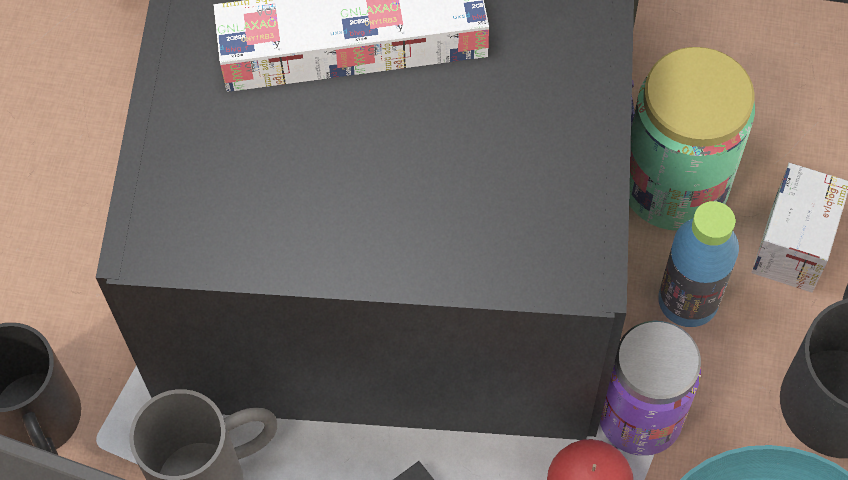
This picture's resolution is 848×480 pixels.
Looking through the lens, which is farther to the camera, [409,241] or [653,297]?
[653,297]

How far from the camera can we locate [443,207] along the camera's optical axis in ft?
3.431

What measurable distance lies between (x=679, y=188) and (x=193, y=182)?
0.395m

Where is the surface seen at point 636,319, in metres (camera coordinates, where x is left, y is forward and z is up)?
(-0.171, 1.261, -0.064)

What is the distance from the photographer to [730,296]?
1.269 meters

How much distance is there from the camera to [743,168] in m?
1.323

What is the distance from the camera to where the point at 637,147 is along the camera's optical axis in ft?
4.025

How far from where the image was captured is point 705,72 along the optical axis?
3.904 feet

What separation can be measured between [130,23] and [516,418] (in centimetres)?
51.5

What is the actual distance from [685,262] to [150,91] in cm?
41.3

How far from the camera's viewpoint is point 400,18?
106.9cm

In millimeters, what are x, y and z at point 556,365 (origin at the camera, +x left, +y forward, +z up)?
(-92, 1086, -87)

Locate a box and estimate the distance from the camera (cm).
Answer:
[342, 37], 106.3 cm

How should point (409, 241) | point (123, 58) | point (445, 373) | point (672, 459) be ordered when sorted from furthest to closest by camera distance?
1. point (123, 58)
2. point (672, 459)
3. point (445, 373)
4. point (409, 241)

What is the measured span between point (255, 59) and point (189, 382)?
263 mm

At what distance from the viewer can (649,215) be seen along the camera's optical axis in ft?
4.210

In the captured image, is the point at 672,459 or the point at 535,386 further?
the point at 672,459

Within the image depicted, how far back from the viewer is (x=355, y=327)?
3.461ft
